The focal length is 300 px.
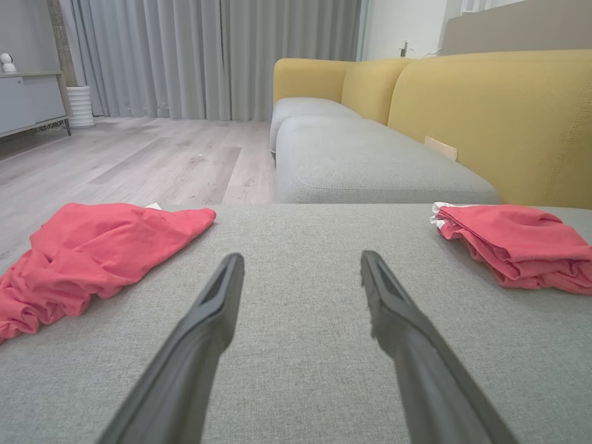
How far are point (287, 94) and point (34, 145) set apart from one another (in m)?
2.108

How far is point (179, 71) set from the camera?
3.495 metres

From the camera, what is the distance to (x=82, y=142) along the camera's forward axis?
2.416 m

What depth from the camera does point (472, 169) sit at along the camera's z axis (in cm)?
94.8

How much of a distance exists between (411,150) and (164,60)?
3465 millimetres

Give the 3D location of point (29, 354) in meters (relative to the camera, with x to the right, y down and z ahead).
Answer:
(-0.212, 0.106, 0.229)

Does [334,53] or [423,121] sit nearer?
[423,121]

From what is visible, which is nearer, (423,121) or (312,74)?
(423,121)

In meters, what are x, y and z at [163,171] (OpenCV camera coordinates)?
(-0.810, -0.310, 1.857)

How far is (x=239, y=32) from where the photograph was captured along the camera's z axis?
3.399 m

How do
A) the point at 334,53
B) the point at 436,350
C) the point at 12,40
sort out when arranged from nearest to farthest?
the point at 436,350 < the point at 12,40 < the point at 334,53

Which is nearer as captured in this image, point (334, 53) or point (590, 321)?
point (590, 321)

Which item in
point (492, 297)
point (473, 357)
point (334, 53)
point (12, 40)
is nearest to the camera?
point (473, 357)

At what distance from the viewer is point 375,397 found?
208 millimetres

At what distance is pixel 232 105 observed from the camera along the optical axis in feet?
12.228

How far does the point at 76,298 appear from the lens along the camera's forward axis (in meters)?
0.257

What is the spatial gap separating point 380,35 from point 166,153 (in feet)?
7.074

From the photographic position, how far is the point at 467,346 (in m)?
0.246

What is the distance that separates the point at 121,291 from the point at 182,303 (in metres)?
0.066

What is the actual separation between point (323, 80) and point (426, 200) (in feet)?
7.931

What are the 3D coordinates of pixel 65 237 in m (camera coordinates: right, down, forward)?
(-0.239, 0.016, 0.308)

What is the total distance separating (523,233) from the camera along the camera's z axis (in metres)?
0.324

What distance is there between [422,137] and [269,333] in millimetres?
1281
